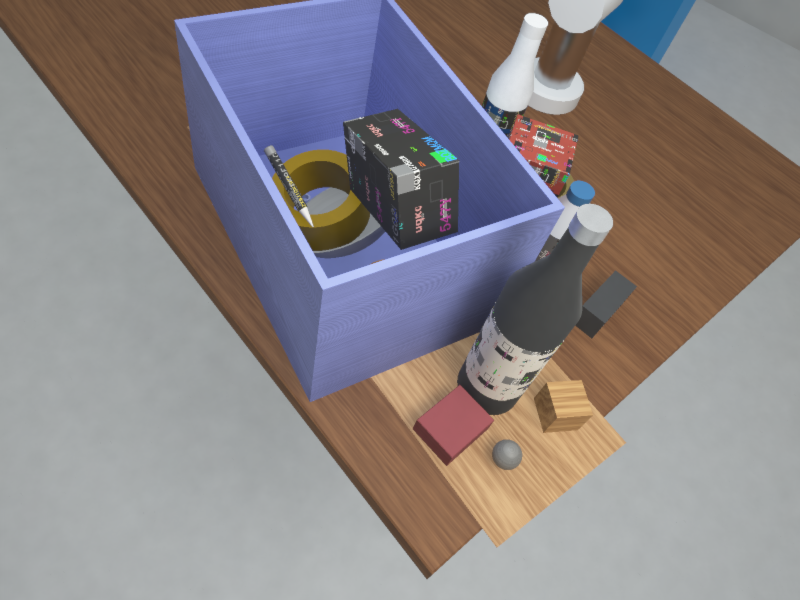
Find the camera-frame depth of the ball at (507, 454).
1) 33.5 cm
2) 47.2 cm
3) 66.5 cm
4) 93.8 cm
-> 3
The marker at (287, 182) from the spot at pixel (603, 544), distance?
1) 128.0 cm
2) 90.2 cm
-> 1
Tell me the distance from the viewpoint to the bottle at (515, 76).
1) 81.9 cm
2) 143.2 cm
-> 1
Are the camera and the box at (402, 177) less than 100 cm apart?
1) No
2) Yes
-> 2
